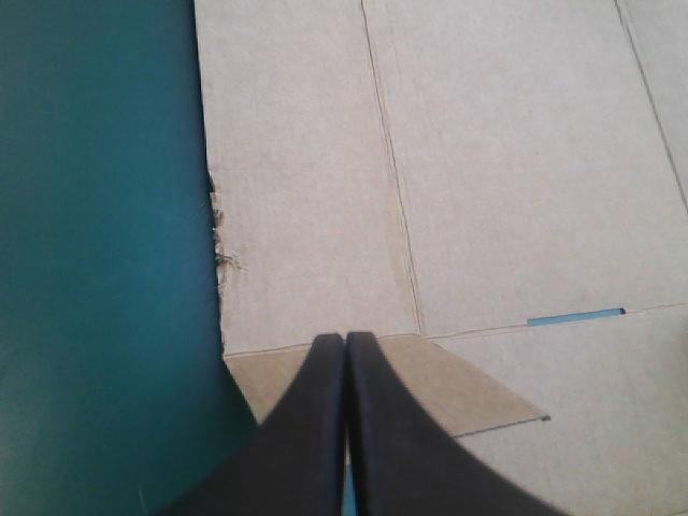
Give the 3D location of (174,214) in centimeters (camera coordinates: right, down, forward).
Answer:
(-7.9, -0.8, 25.5)

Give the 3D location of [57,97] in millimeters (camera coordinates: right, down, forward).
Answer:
(-137, -65, 261)

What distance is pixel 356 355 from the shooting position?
10.3 centimetres

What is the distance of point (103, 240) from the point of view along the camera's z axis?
246 millimetres

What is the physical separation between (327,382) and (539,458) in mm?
208

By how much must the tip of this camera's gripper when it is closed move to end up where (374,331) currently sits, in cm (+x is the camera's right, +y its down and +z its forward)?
(1.5, 1.7, 13.8)

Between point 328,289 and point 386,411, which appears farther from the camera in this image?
point 328,289

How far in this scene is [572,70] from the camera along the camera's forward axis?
0.324 metres

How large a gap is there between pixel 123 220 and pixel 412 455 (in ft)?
0.701

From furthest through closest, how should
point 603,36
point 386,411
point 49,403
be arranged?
point 603,36
point 49,403
point 386,411

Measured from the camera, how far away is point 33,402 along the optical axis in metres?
0.223

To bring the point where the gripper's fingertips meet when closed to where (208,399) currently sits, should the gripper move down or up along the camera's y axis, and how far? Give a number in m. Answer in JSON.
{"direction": "down", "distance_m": 0.043}

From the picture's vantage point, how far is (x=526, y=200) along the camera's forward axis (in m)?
0.294

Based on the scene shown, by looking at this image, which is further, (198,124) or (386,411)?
(198,124)

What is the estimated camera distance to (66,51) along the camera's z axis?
26.8cm

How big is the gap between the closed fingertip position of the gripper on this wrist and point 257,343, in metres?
0.134

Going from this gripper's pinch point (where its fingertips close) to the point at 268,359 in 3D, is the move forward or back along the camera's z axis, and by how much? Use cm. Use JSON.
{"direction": "forward", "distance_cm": 12.2}

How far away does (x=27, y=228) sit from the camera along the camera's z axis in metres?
0.241

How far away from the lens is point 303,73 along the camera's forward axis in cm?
28.9

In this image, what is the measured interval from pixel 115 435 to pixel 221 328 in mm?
61

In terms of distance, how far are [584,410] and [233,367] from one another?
0.572 feet

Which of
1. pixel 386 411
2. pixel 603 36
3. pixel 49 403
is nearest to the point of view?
pixel 386 411

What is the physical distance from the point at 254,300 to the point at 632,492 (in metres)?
0.207

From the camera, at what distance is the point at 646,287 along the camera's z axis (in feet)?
0.963

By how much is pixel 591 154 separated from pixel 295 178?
0.174 m

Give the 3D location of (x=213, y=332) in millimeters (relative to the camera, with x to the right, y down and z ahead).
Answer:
(-58, 46, 244)

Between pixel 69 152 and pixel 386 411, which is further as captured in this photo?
pixel 69 152
